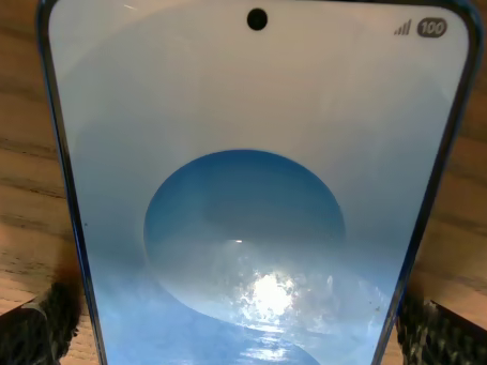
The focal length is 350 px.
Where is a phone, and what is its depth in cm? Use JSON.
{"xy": [258, 113], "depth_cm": 6.2}
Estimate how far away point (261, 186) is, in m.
0.07
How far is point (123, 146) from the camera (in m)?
0.07
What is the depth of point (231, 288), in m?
0.08
